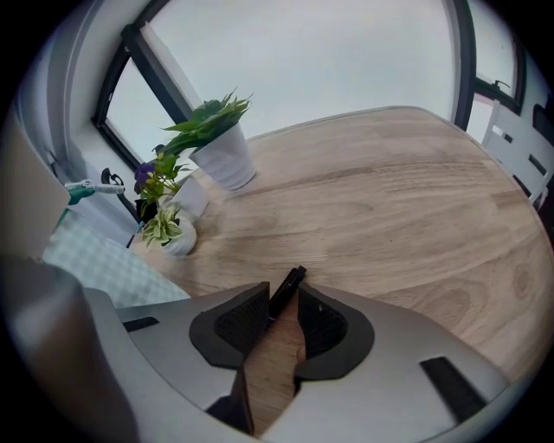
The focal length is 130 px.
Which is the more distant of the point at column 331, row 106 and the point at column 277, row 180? The point at column 331, row 106
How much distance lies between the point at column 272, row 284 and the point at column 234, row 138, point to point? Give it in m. 0.205 meters
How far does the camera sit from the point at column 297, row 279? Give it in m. 0.106 meters
